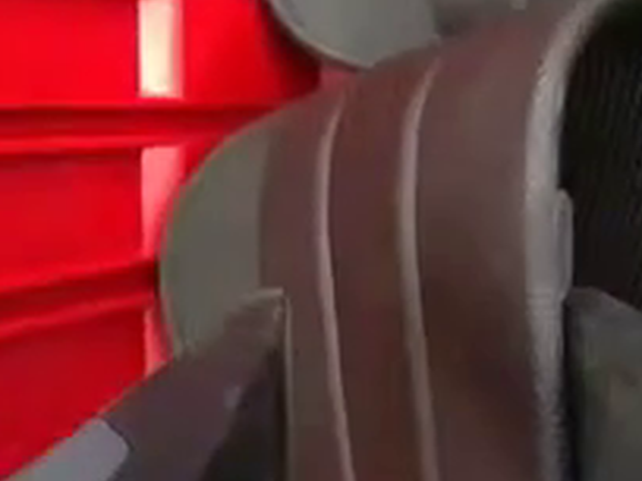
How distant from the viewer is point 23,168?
0.180 meters

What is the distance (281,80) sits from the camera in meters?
0.244

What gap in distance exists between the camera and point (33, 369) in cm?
18.3

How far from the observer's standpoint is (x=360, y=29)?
0.775ft

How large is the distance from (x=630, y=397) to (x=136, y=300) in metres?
0.135

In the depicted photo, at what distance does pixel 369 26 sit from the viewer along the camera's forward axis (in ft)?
0.774

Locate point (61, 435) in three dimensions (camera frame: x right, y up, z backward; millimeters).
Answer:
(-47, -35, -189)

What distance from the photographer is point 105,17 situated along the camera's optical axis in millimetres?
197

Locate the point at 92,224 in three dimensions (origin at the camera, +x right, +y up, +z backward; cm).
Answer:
(-4.3, 0.3, -19.4)

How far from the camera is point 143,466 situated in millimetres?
67

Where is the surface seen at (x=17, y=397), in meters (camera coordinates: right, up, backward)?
(-0.053, -0.027, -0.180)

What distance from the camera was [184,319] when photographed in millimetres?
196

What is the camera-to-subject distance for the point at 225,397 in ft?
0.255
